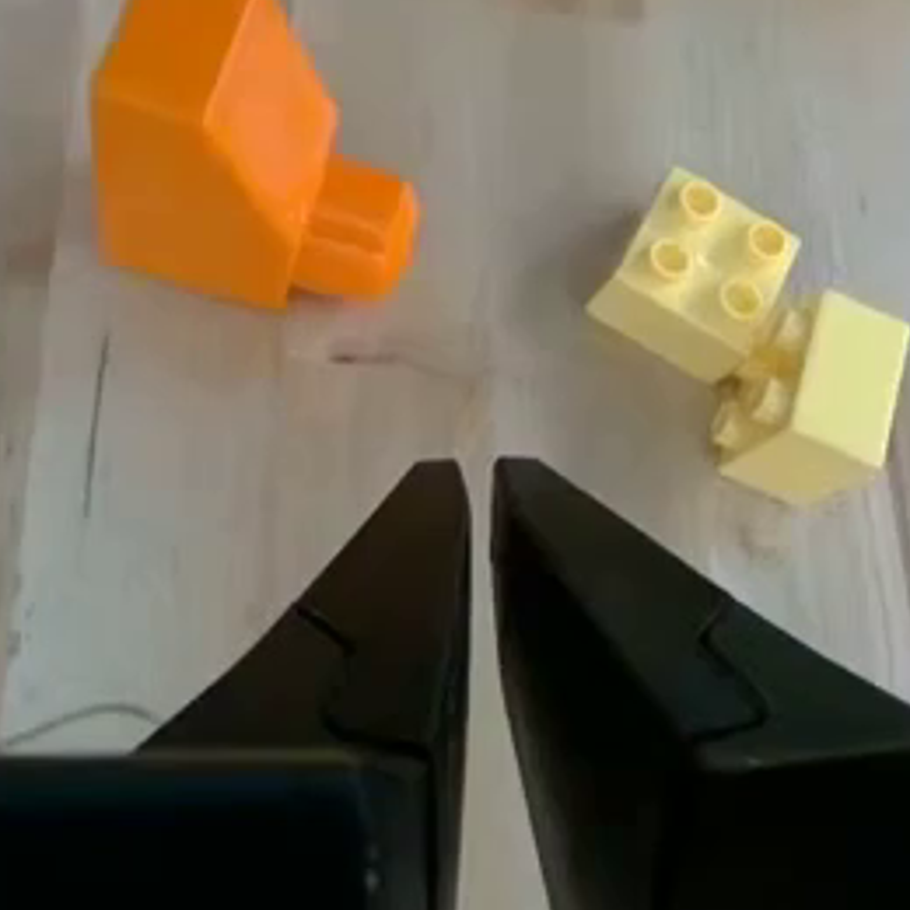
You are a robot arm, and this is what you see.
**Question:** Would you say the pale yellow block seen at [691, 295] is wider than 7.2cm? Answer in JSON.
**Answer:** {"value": false}

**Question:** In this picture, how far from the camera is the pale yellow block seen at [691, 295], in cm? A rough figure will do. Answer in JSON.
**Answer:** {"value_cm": 23}

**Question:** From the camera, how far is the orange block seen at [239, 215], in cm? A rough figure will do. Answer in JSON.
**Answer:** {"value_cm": 20}

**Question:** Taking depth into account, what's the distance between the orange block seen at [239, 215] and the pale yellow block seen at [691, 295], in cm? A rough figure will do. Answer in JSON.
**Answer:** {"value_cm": 9}

